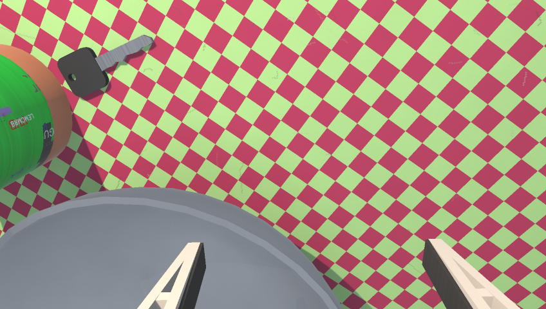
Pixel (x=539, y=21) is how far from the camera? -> 15.7 centimetres
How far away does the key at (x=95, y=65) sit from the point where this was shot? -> 18.8 centimetres
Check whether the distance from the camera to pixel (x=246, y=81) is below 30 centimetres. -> yes
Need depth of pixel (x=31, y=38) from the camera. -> 19.0 centimetres
